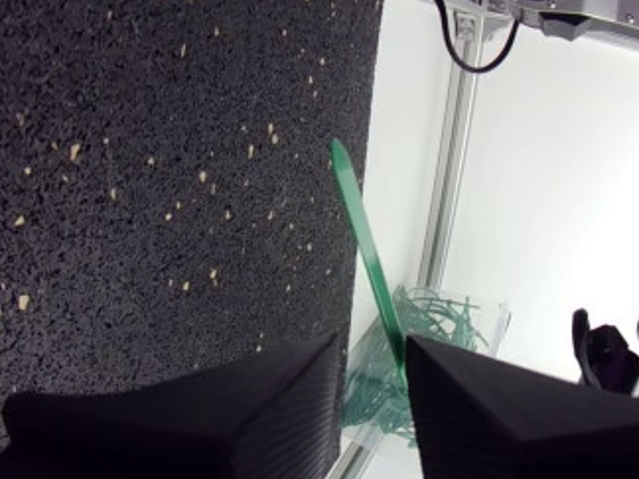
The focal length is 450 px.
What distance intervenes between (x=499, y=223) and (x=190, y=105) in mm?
676

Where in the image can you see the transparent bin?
(452,322)

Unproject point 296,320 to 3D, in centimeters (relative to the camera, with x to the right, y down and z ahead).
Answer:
(-1.9, 6.5, 35.8)

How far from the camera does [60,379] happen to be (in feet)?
0.52

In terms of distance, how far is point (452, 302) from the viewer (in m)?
0.65

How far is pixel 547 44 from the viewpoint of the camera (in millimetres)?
589

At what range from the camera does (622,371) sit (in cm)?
27.3

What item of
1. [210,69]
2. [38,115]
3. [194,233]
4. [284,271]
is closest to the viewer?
[38,115]

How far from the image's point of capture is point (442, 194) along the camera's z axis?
74.2cm

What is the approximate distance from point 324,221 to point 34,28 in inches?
10.46

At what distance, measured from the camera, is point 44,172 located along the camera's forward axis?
0.13 m

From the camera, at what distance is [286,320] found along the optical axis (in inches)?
13.37

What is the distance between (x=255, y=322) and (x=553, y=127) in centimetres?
58.9

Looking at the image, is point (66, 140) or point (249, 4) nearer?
point (66, 140)

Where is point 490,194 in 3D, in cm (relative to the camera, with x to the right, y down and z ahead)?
(29.6, -7.9, 73.9)

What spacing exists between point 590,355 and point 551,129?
47.8 centimetres

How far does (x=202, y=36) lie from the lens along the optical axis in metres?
0.18

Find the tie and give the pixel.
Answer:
[365,249]

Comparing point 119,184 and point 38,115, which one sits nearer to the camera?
point 38,115
